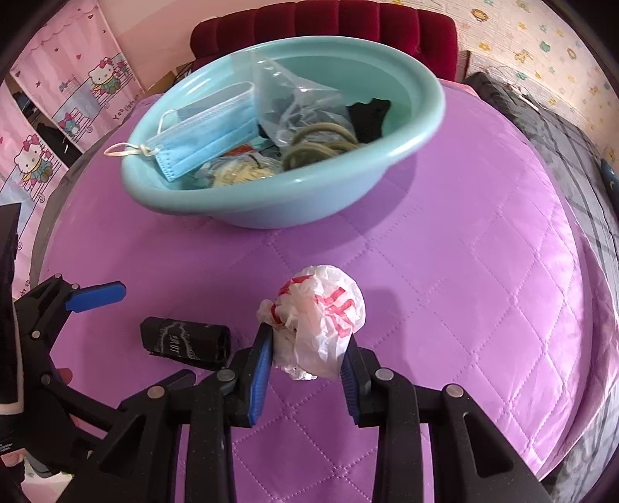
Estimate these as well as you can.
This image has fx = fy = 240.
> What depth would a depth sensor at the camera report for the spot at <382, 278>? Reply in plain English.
I'd say 0.166m.
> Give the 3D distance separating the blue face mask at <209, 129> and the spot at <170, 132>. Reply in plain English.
My estimate is 0.031m.
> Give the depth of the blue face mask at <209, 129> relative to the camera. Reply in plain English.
Looks like 0.149m.
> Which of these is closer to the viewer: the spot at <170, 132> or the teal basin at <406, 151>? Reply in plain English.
That's the teal basin at <406, 151>.
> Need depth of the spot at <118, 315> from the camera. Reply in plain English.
Depth: 0.190m.
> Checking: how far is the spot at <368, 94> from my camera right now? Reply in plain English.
Somewhere near 0.199m.
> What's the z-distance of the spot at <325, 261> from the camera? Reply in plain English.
That's 0.179m.
